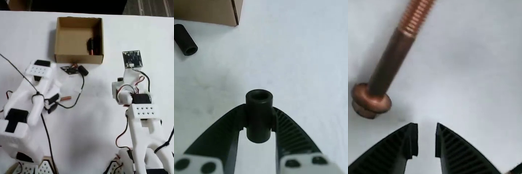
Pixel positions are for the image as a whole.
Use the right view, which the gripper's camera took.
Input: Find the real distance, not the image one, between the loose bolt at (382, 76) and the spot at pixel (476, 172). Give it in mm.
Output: The distance is about 68 mm.
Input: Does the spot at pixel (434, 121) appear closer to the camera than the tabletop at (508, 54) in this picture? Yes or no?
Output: No
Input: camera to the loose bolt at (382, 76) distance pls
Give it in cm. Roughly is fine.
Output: Estimated at 12 cm.
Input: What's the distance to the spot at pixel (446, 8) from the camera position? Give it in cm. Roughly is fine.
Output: 11 cm, roughly.
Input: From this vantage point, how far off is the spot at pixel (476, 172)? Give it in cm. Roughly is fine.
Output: Approximately 9 cm.
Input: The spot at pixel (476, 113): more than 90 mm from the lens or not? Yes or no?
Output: Yes
